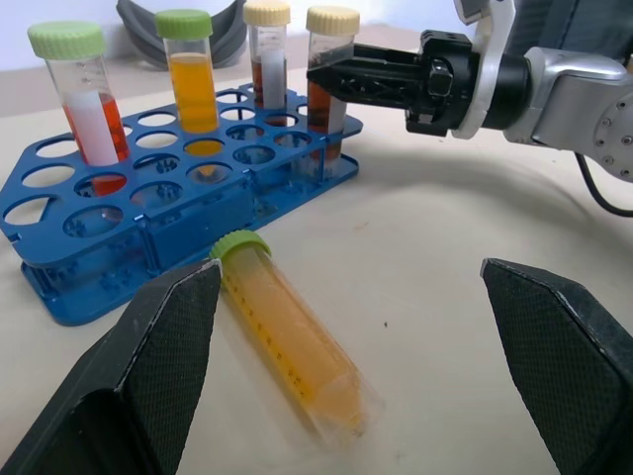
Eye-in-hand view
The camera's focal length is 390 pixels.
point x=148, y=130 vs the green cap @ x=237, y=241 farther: Point x=148, y=130
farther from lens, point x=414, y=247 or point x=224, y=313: Point x=414, y=247
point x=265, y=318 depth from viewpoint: 192 millimeters
